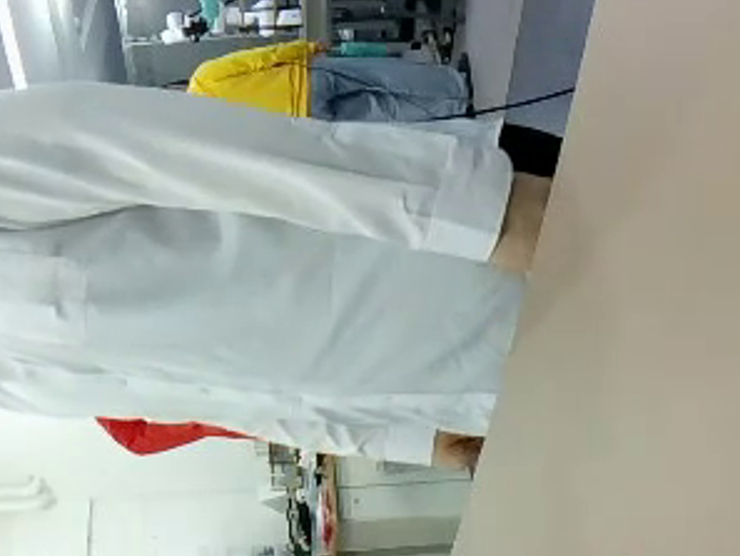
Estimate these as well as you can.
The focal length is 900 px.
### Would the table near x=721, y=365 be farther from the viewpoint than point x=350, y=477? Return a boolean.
false

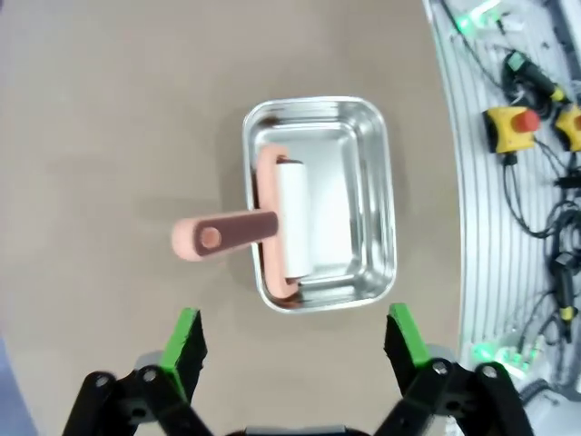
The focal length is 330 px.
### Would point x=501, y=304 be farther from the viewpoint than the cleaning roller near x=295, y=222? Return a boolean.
true

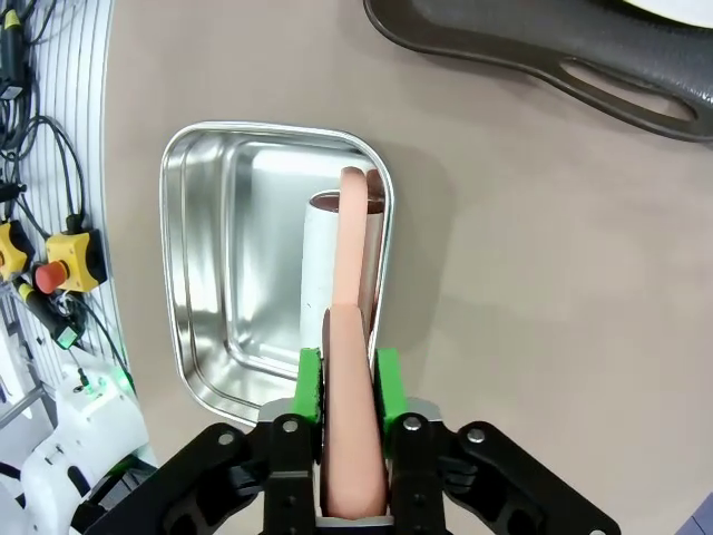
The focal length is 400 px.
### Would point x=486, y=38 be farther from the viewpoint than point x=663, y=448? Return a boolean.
false

